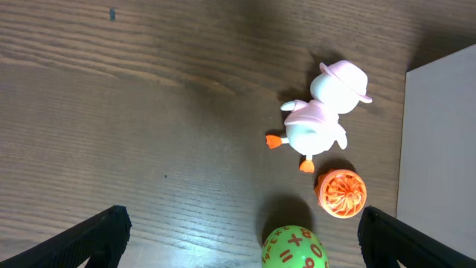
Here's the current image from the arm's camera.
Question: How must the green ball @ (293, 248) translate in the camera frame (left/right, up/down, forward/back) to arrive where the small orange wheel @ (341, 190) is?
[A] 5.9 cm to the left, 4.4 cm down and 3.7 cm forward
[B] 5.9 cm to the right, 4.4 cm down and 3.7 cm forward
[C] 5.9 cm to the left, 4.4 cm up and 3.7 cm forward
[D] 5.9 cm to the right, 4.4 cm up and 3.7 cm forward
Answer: D

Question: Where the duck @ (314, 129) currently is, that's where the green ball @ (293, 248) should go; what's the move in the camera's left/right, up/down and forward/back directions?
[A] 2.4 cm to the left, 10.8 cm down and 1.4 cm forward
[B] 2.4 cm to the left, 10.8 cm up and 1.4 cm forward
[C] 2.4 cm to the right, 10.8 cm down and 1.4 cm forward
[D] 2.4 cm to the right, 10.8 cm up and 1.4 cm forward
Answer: D

